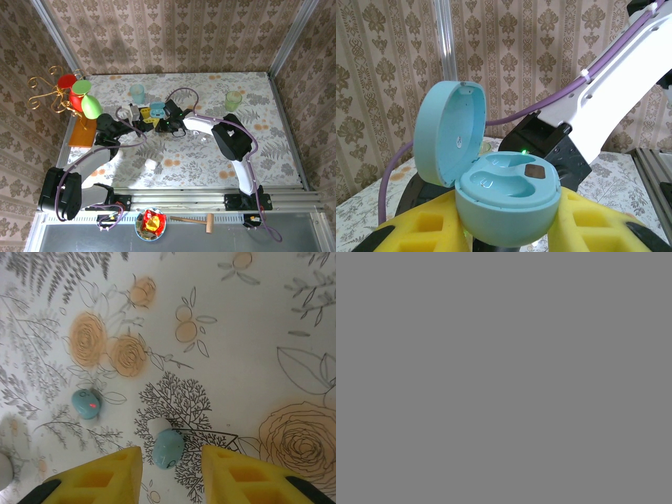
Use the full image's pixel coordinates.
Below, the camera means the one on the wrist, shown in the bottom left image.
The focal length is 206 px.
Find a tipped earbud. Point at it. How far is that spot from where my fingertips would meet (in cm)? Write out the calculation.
Where the fingertips would meet: pixel (172, 455), depth ≈ 9.3 cm
Tipped earbud: pixel (168, 449), depth ≈ 10.5 cm
Forward = object depth - fingertip depth = 10.5 - 9.3 = 1.2 cm
Right of the fingertips ≈ -0.2 cm
Down from the fingertips ≈ 0.1 cm
Total distance = √(forward² + right² + down²) = √(1.2² + (-0.2)² + 0.1²) = 1.2 cm
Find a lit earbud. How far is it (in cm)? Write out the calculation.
Pixel: (85, 403)
Edges: (77, 411), (99, 402)
Size in pixels = √((99 - 77)² + (411 - 402)²) = 24 px
Actual size ≈ 1.6 cm
Distance from the camera = focal length · actual size / size in pixels = 206 · 1.6 / 24 = 13.7 cm
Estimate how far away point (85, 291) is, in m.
0.15
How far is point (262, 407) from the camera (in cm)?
9.5
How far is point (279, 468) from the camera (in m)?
0.07
